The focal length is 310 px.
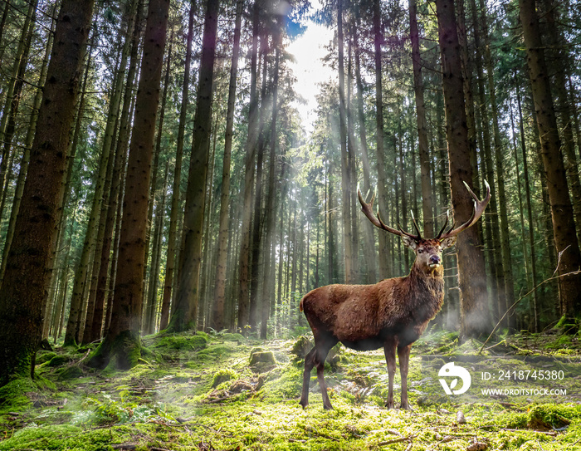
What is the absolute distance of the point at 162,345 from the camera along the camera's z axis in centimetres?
887

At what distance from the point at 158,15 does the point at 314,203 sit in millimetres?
27751

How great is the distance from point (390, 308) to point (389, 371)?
0.79 metres

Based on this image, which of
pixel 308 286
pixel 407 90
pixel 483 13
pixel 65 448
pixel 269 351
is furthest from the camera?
pixel 308 286

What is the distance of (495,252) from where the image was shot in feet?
43.9

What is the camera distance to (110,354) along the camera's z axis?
21.6 feet

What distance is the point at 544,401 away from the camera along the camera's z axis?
374 cm

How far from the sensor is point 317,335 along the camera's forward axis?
4488mm

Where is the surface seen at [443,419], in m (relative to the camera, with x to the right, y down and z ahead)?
(1.67, 2.12, 3.39)

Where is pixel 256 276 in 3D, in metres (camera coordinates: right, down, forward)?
(-1.62, 2.48, 14.94)

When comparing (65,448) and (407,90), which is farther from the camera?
(407,90)

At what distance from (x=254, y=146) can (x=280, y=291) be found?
20507 mm

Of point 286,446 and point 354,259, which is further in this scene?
point 354,259

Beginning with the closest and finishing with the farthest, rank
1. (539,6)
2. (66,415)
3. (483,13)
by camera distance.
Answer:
1. (66,415)
2. (539,6)
3. (483,13)

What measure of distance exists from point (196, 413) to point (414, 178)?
70.5ft

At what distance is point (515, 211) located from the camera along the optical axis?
23.7 m

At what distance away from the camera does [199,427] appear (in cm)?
323

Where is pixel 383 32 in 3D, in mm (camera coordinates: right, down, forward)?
(4693, -9678, 15609)

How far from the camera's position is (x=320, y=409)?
393cm

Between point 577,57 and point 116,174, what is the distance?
20151mm

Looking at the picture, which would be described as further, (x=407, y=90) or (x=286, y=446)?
(x=407, y=90)

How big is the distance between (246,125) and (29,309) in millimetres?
18075

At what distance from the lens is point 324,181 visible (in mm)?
30062
